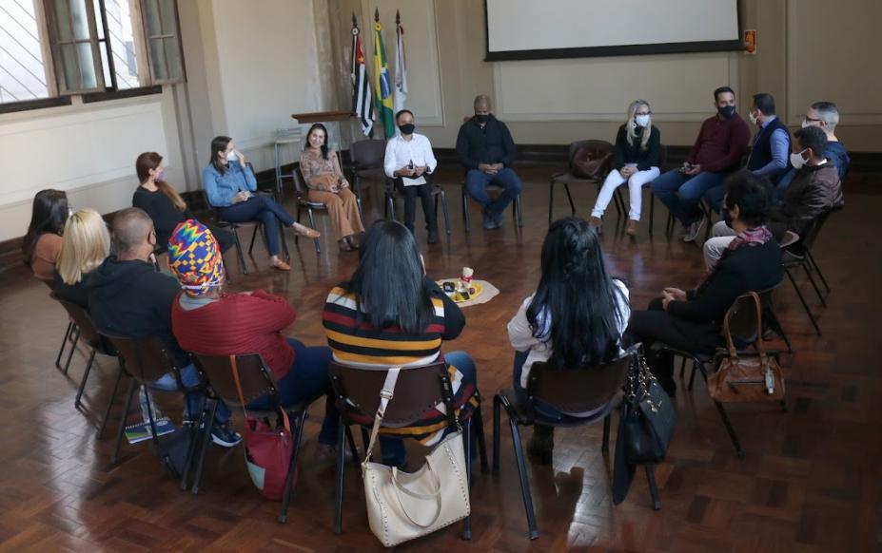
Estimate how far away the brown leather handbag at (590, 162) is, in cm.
785.2
